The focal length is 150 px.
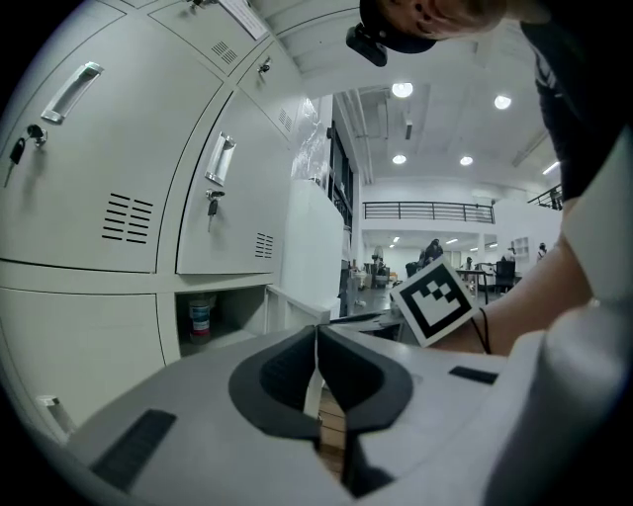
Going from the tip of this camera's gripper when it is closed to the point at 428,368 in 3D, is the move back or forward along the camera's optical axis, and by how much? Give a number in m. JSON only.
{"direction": "back", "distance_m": 0.066}

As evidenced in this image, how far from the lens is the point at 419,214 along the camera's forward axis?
217.50 inches

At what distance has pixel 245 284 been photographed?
0.33 meters

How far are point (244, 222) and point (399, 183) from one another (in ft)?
24.89

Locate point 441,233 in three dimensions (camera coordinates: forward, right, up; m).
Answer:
(5.154, 5.314, 0.818)

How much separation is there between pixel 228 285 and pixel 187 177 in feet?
0.73

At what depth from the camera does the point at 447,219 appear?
16.434 ft

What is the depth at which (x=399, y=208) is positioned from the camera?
5.82m

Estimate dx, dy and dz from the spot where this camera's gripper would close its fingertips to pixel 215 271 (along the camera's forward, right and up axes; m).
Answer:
(0.140, -0.194, 0.019)

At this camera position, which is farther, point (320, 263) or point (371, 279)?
point (371, 279)

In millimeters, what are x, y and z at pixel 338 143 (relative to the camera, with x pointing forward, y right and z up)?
(4117, 770, 3487)

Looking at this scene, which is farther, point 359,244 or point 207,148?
point 359,244

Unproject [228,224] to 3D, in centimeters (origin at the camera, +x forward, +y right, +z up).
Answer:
(27.4, -17.1, 5.7)

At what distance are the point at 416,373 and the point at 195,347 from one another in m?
0.54

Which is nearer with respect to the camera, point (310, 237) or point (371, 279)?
point (310, 237)

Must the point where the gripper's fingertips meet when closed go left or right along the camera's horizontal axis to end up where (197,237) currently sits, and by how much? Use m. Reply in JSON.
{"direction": "left", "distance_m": 0.205}

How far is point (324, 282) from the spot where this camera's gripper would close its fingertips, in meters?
0.56

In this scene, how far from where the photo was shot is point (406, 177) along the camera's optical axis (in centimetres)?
584.4

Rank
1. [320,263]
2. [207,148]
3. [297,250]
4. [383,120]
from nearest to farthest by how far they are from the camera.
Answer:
[207,148] → [297,250] → [320,263] → [383,120]

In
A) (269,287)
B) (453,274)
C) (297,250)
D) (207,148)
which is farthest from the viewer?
(297,250)

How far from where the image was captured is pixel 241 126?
269 millimetres

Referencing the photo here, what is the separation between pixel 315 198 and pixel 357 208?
5656 mm

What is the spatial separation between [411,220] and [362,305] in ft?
17.01

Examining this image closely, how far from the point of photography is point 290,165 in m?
0.47

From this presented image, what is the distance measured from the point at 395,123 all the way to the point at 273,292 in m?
5.87

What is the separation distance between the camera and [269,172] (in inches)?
14.86

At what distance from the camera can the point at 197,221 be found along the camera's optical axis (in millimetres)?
212
